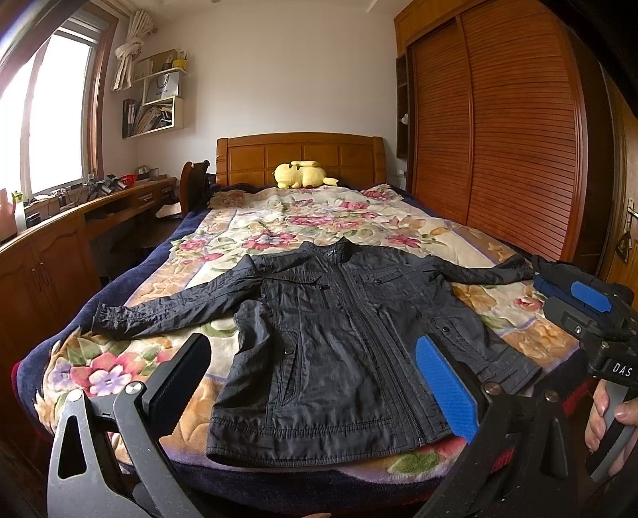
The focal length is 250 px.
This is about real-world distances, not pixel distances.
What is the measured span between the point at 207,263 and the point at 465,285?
78.4 centimetres

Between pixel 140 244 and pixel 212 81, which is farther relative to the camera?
pixel 212 81

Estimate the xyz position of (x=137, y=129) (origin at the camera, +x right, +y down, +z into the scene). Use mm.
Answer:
(-1460, -1156, 1406)

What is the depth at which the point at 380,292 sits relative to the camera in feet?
1.858

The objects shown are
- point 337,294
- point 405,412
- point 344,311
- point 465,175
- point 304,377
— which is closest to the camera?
point 405,412

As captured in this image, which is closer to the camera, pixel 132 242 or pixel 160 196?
pixel 132 242

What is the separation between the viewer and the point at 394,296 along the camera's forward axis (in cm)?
55.1

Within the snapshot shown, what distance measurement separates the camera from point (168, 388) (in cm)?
7.0

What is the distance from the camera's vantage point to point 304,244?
79.4 cm

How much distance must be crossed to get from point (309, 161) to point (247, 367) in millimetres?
1648

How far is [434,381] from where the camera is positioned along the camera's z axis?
8.8 centimetres

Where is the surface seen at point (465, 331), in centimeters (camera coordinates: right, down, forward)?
(30.1, 12.5, 40.2)

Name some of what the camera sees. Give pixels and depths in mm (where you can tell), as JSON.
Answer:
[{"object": "floral bedspread", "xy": [278, 227], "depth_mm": 1048}, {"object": "slatted wardrobe", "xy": [498, 132], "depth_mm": 757}, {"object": "black zip jacket", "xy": [330, 339], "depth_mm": 403}, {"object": "wooden desk", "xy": [80, 215]}, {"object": "yellow plush toy", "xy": [302, 174], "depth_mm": 1678}, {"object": "wooden headboard", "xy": [299, 153], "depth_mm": 1847}]

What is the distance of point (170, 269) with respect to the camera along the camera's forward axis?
0.693 m

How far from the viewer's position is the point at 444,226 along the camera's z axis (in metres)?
0.913

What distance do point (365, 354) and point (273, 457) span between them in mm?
210

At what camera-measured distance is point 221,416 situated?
0.225 metres

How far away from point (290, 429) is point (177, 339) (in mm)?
301
